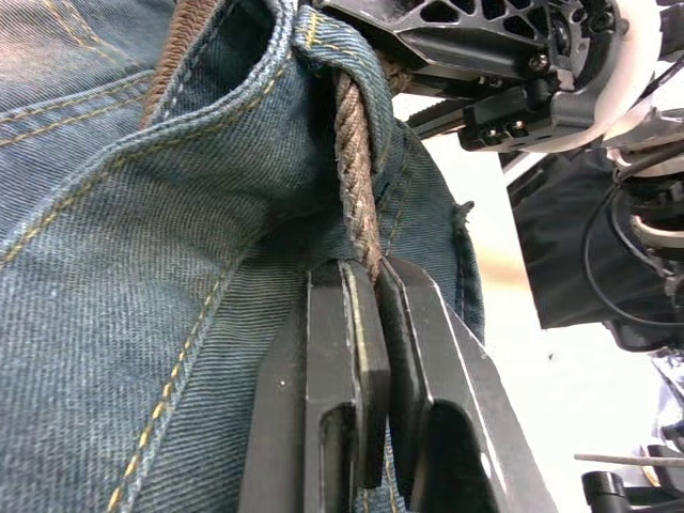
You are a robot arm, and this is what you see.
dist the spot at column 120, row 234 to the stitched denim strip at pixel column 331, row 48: 2 inches.
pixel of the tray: No tray in view.
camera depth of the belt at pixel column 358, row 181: 3 inches.
